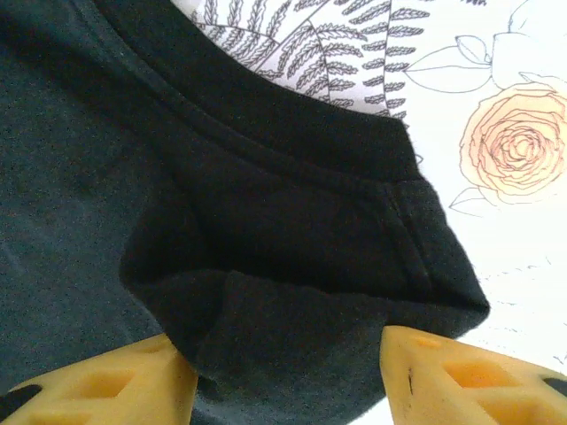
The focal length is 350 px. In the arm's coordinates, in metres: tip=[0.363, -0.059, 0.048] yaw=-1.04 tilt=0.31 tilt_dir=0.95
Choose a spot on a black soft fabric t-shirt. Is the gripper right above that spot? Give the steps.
Black soft fabric t-shirt: at (292, 266)
Going straight down, the gripper lands at: (290, 344)
Offset right in the image ≈ -0.002 m
Offset up in the image ≈ 0.014 m
Image right, in the arm's axes = (cos(yaw), sin(yaw)) = (cos(-1.04), sin(-1.04)) = (0.506, -0.862)
Image up, in the arm's axes = (-sin(yaw), cos(yaw)) = (0.862, 0.506)
Move = offset right × image right + offset up × image up = -0.002 × (0.506, -0.862) + 0.014 × (0.862, 0.506) = (0.011, 0.009) m
New position = tip + move = (0.363, -0.059) + (0.011, 0.009) = (0.374, -0.050) m
Distance to move = √(0.011² + 0.009²) = 0.014 m
Lined up (within 0.02 m)? 0.014 < 0.02, so yes
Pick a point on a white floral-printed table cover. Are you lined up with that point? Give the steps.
White floral-printed table cover: at (496, 71)
Going straight down, the gripper lands at: (290, 344)
Offset right in the image ≈ 0.060 m
Offset up in the image ≈ 0.075 m
Image right, in the arm's axes = (cos(yaw), sin(yaw)) = (cos(-1.04), sin(-1.04)) = (0.506, -0.862)
Image up, in the arm's axes = (-sin(yaw), cos(yaw)) = (0.862, 0.506)
Move = offset right × image right + offset up × image up = 0.060 × (0.506, -0.862) + 0.075 × (0.862, 0.506) = (0.095, -0.014) m
New position = tip + move = (0.363, -0.059) + (0.095, -0.014) = (0.458, -0.073) m
Distance to move = √(0.095² + (-0.014)²) = 0.096 m
Lined up (within 0.02 m)? 0.096 ≥ 0.02, so no
